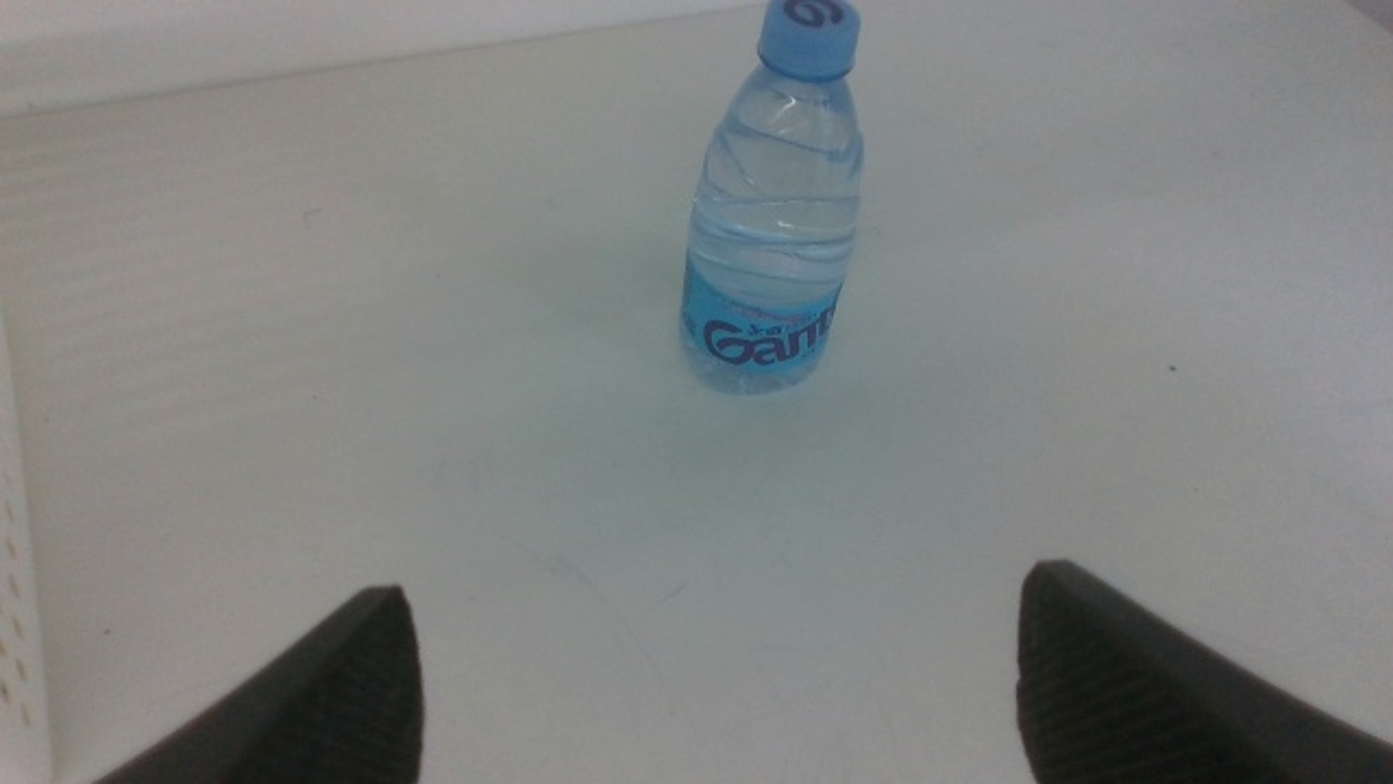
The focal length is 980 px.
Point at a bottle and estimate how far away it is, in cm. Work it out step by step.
Pixel: (773, 207)
Edge pixels: (697, 183), (858, 206)
Apparent span = sqrt((858 - 697)**2 + (206 - 183)**2) = 163 px
True span ~ 6.0 cm
Depth = focal length * true span / apparent span = 980 * 6.0 / 163 = 36.1 cm
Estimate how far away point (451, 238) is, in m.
0.494
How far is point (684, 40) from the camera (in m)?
0.629
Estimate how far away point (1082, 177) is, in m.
0.558
